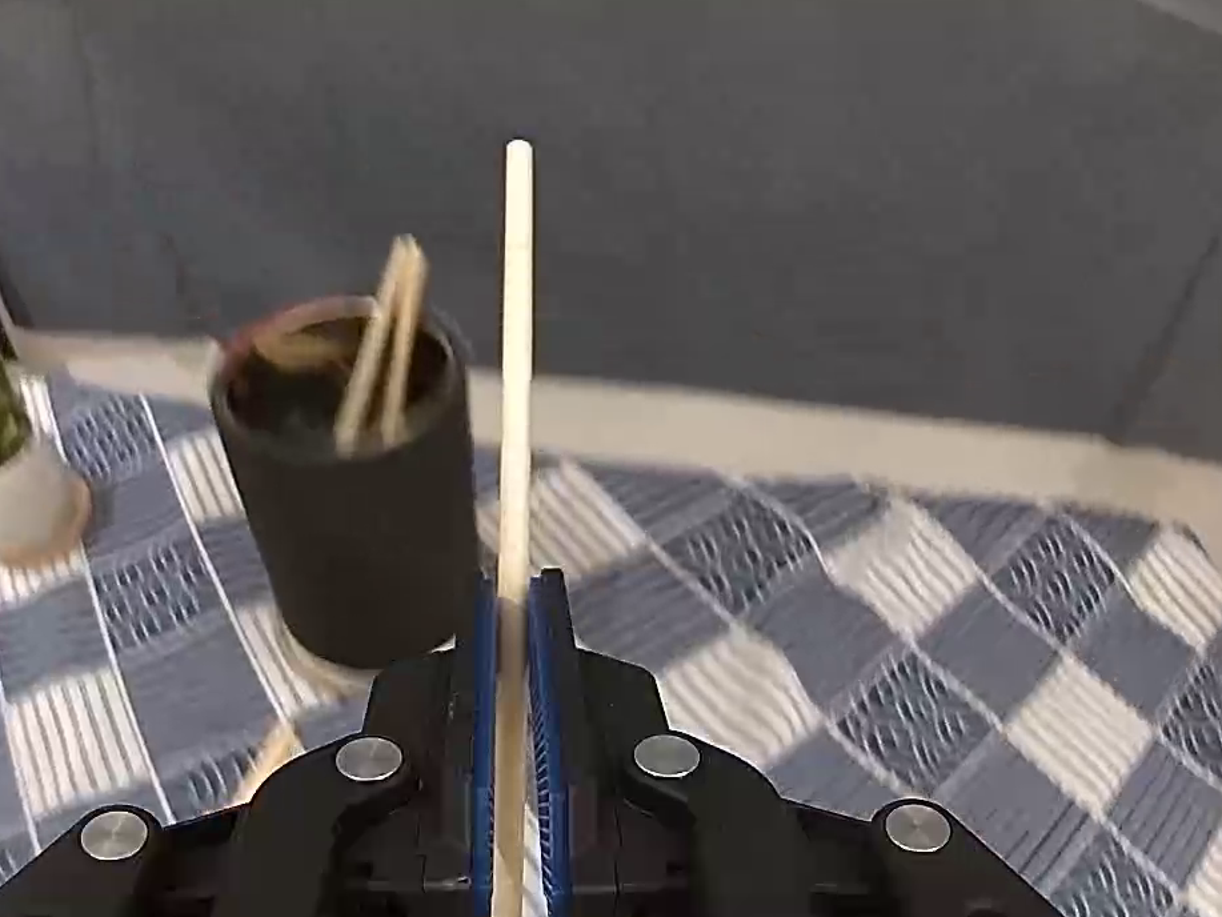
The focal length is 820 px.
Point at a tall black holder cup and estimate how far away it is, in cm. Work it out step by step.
Pixel: (365, 540)
Opposite edges: (247, 518), (470, 443)
Size in the image = √((470 - 247)² + (518 - 443)²) = 235 px
Real size ≈ 9.9 cm
Distance = focal length × real size / size in the image = 820 × 9.9 / 235 = 34.5 cm
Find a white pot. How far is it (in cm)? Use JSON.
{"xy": [17, 509], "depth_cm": 42.3}
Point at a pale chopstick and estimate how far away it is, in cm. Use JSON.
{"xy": [513, 473], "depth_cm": 13.6}
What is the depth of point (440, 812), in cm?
7.3
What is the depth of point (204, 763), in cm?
35.3
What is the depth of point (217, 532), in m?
0.468
